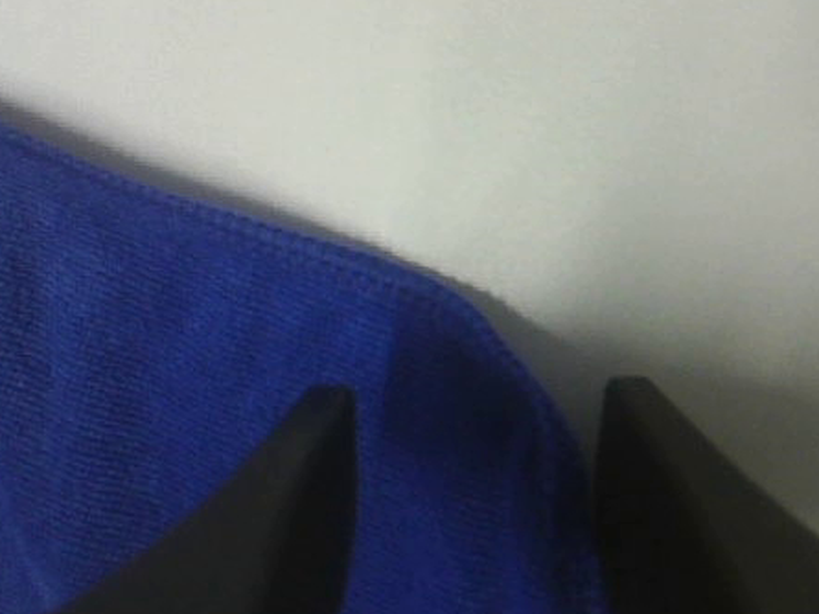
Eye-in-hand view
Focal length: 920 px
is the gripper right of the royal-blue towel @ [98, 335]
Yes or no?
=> Yes.
